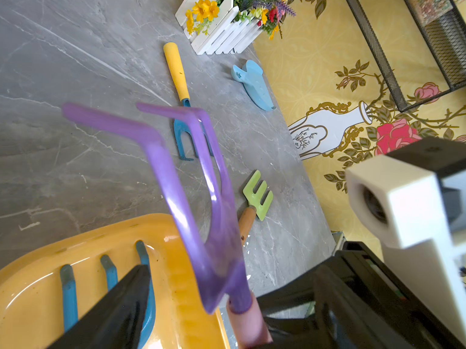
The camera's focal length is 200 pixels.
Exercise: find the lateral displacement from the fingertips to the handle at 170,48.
10.0 cm left, more or less.
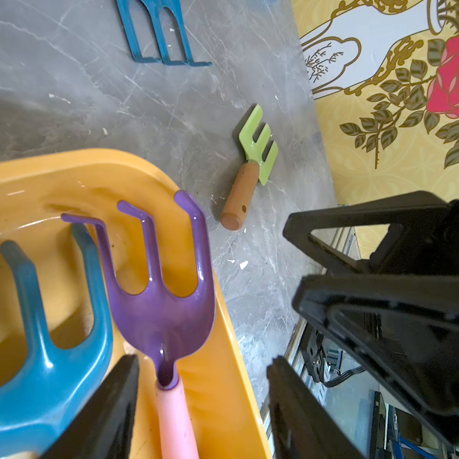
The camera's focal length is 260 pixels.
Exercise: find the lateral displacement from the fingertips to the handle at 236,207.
3.6 cm right, more or less.
